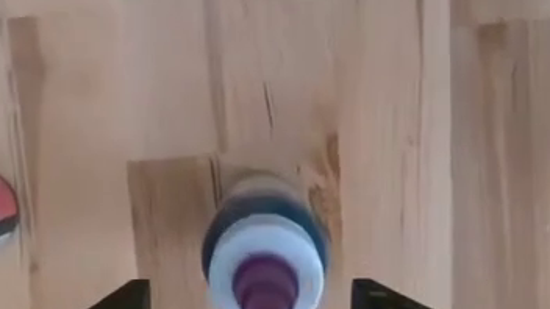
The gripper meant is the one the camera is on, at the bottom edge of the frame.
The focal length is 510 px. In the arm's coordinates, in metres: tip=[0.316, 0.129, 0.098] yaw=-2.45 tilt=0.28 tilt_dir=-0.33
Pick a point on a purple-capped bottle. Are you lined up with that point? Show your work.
Purple-capped bottle: pixel (264, 241)
Going straight down, the gripper lands at: (257, 298)
Gap right in the image ≈ 0.001 m
Gap up in the image ≈ 0.012 m
Image right, in the arm's axes = (cos(yaw), sin(yaw)) = (cos(-2.45), sin(-2.45)) = (-0.770, -0.638)
Image up, in the arm's axes = (-sin(yaw), cos(yaw)) = (0.638, -0.770)
Move = gap right × image right + gap up × image up = 0.001 × (-0.770, -0.638) + 0.012 × (0.638, -0.770) = (0.007, -0.010) m
New position = tip + move = (0.316, 0.129) + (0.007, -0.010) = (0.323, 0.119) m
Distance to move = √(0.007² + (-0.010)²) = 0.012 m
Lined up (within 0.02 m)? 0.012 < 0.02, so yes
